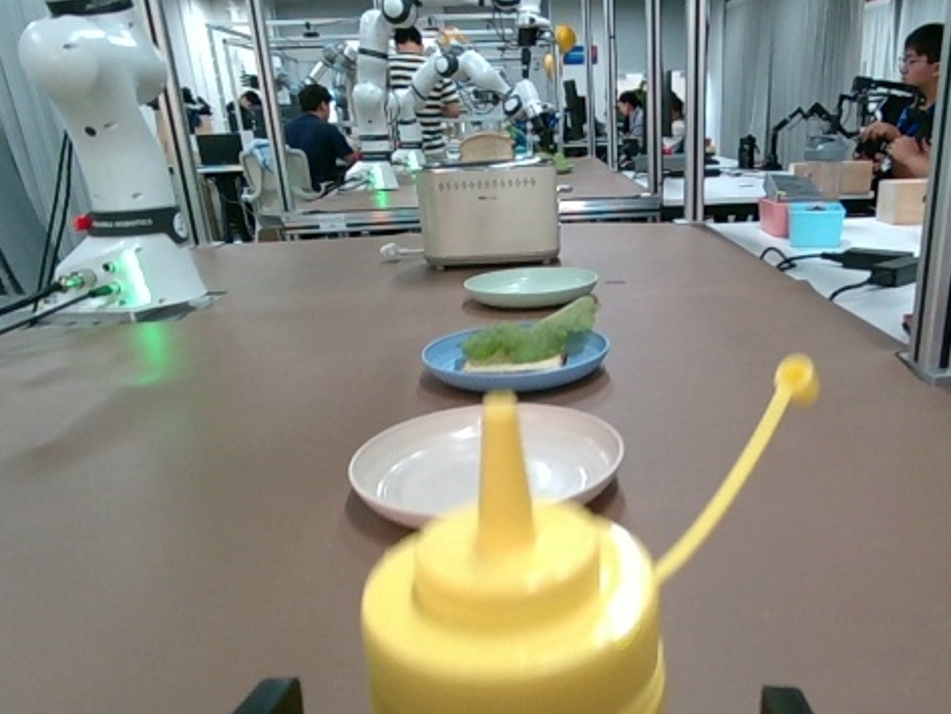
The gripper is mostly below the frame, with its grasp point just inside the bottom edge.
how much do we translate the arm in the plane normal to the approach direction to target the bottle at (515, 688)
Measure in centimeters. Round it. Don't use digits.
Answer: Left zero centimetres, then up one centimetre.
How far away from the viewer does the bottle at (515, 688) sit, in centimeters? Round it. Don't use digits.
Answer: Fifteen centimetres.
